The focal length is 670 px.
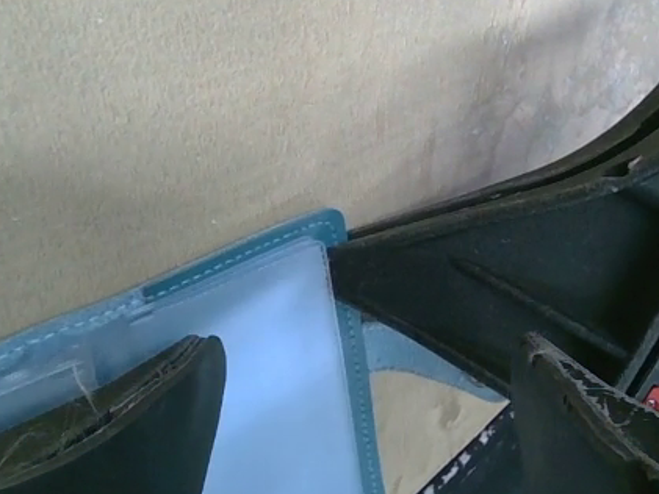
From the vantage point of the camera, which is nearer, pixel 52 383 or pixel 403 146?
pixel 52 383

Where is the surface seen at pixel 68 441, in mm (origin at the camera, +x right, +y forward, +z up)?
(-33, 88, -24)

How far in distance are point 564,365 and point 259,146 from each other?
0.303ft

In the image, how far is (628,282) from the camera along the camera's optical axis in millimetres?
156

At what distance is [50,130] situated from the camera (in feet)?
0.443

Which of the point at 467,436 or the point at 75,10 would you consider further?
the point at 467,436

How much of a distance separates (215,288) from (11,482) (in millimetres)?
95

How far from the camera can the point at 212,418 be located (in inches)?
5.63

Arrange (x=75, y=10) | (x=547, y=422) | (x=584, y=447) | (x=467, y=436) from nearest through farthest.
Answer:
(x=584, y=447) → (x=547, y=422) → (x=75, y=10) → (x=467, y=436)

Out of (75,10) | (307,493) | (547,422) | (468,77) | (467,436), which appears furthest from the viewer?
(467,436)

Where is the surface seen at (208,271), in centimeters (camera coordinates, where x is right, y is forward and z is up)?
(-2.8, 16.6, -0.6)

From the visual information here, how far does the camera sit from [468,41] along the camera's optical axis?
0.221 metres

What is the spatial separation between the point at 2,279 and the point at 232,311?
53 mm

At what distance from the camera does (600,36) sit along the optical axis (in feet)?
0.941

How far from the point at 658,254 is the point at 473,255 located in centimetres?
4.4

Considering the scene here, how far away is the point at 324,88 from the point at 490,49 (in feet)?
0.266

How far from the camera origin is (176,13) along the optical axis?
0.483ft

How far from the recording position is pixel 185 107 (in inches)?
6.05

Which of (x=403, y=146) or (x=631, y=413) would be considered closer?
(x=631, y=413)

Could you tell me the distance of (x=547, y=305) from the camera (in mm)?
163

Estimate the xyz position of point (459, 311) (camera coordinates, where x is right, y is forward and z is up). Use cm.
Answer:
(3.4, 17.1, -1.7)

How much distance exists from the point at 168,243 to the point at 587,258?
0.099 m

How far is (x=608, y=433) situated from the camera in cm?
8.5
